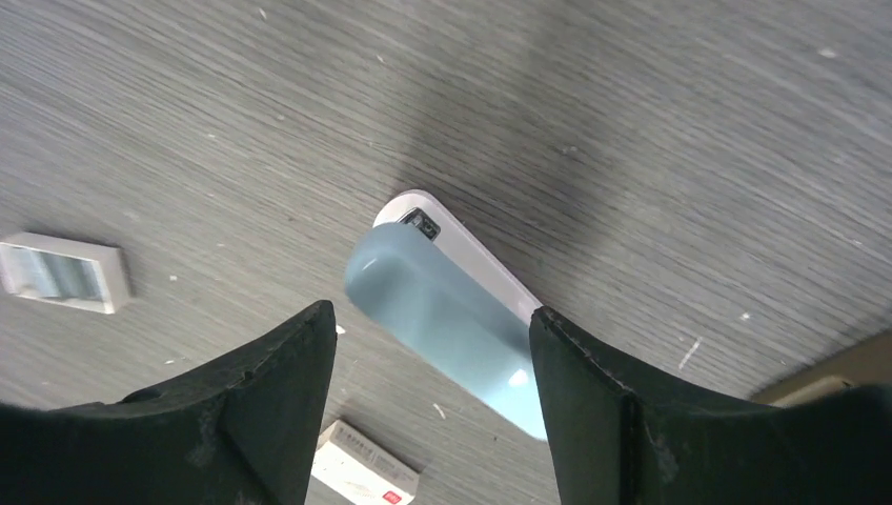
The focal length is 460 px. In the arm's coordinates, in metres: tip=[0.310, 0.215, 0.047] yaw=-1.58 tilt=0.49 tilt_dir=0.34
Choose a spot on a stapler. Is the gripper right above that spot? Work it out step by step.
Stapler: at (447, 305)
Where the gripper would land: (431, 313)
Error right in the image ≈ 0.006 m
Error up in the image ≈ 0.008 m
Image right, in the arm's axes = (cos(yaw), sin(yaw)) = (cos(-1.58), sin(-1.58)) = (-0.009, -1.000)
Image up, in the arm's axes = (-sin(yaw), cos(yaw)) = (1.000, -0.009)
Move = error right × image right + error up × image up = 0.006 × (-0.009, -1.000) + 0.008 × (1.000, -0.009) = (0.008, -0.006) m
Target = tip + move = (0.310, 0.215) + (0.008, -0.006) = (0.318, 0.209) m
Length of the move = √(0.008² + (-0.006)²) = 0.010 m
Lined up (within 0.02 m)? 0.010 < 0.02, so yes
